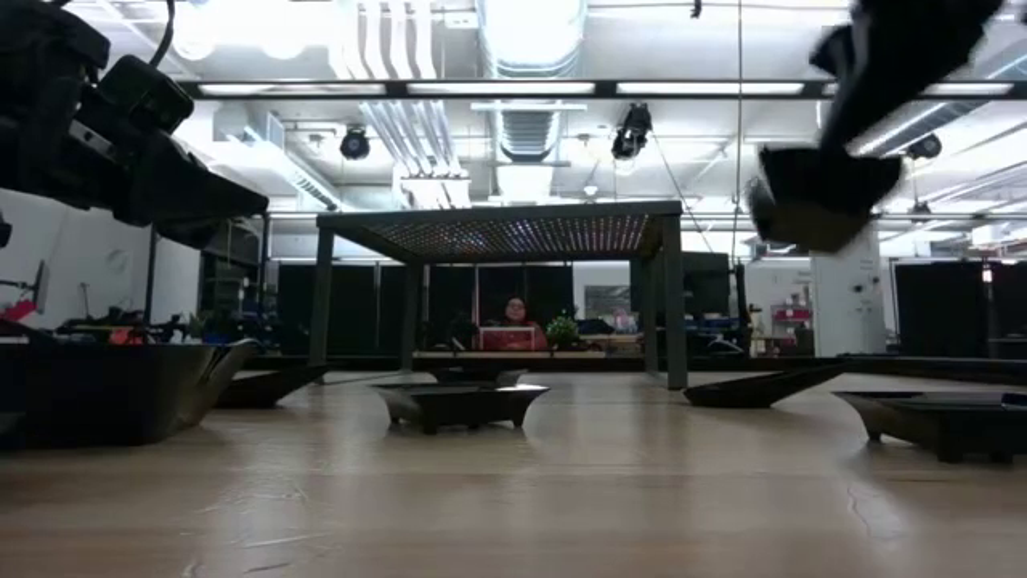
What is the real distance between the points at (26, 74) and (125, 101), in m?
0.07
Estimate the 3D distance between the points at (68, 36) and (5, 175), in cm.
11.0
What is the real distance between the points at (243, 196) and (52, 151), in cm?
10.7
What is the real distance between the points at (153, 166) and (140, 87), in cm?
6.3
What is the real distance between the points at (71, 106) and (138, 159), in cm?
5.5
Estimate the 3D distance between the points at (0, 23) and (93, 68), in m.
0.06
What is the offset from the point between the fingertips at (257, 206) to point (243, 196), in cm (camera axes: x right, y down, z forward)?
-0.8, -0.6, -0.6
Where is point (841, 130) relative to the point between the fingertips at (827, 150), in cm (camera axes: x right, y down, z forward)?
0.2, -0.9, -1.1
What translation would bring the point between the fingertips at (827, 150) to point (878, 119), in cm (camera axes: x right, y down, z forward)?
1.9, -1.3, -1.9
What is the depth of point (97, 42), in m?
0.40
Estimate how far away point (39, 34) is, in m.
0.37
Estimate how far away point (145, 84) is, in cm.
37.4
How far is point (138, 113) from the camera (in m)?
0.38
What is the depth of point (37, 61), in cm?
37.0
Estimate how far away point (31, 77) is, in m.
0.37
